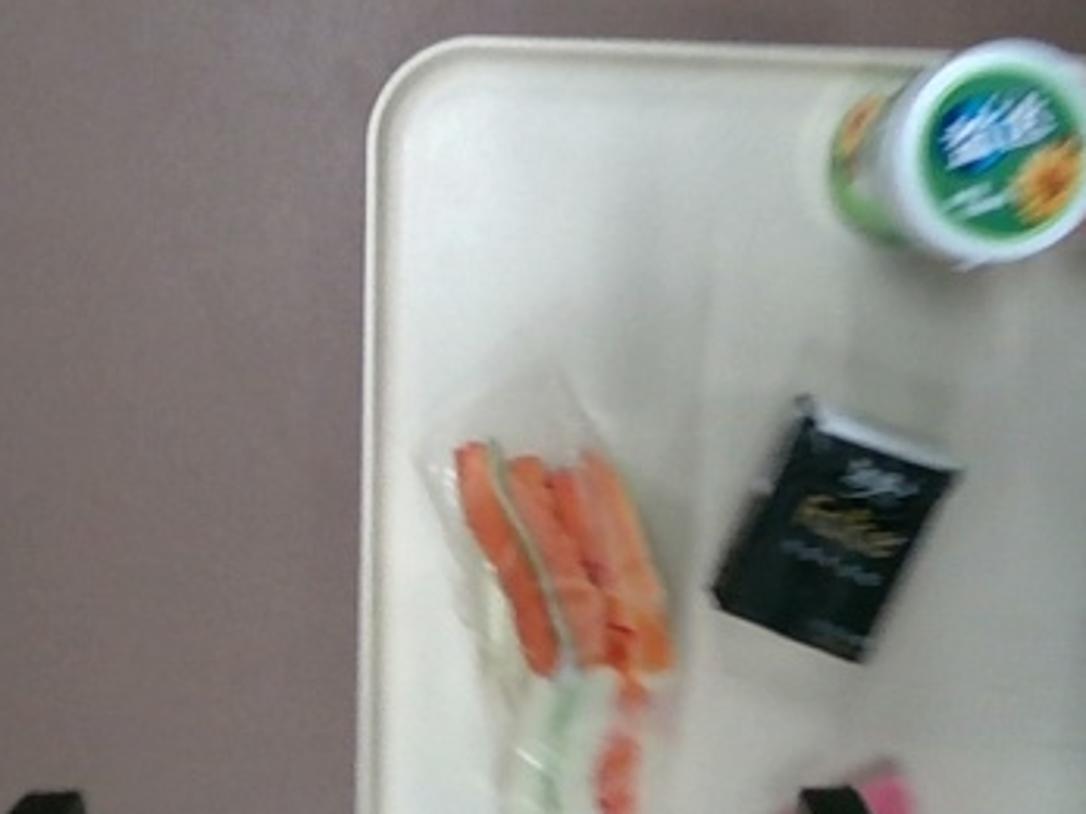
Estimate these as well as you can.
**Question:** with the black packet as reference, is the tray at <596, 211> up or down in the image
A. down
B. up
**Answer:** B

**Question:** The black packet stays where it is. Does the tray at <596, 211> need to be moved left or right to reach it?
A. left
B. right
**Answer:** B

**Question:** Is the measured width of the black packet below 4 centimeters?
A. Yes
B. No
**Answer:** B

